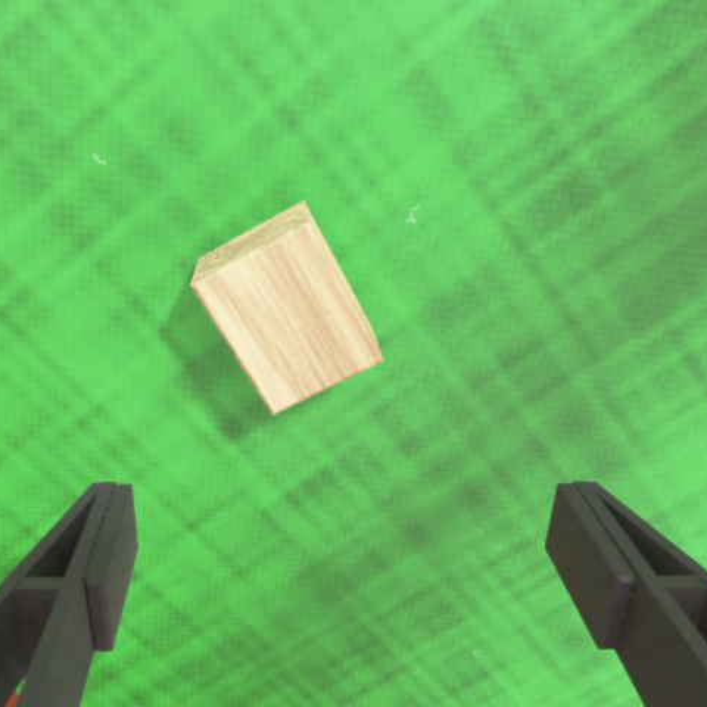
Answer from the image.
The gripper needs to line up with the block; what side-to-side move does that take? 0.7 cm to the left
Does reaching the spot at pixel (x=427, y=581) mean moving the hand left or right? right
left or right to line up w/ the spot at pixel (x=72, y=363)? left
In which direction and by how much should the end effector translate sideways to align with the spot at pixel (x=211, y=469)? 2.3 cm to the left
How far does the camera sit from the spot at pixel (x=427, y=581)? approximately 17.6 cm
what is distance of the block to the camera approximately 12.7 cm
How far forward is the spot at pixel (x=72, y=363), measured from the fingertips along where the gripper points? approximately 5.9 cm
